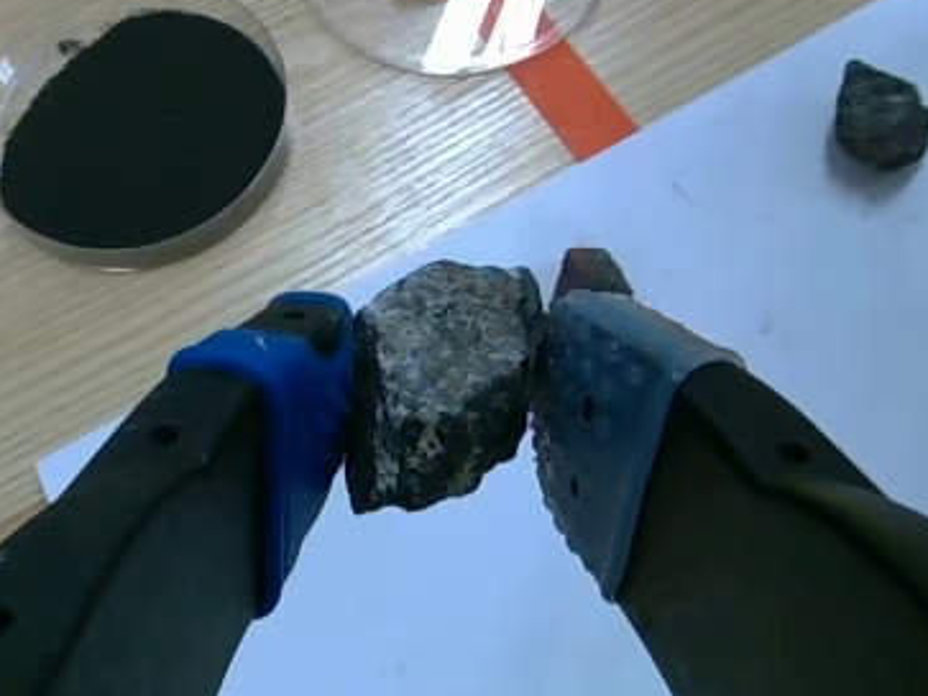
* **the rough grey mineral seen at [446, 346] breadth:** 2.3 cm
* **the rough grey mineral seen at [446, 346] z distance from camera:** 13.1 cm
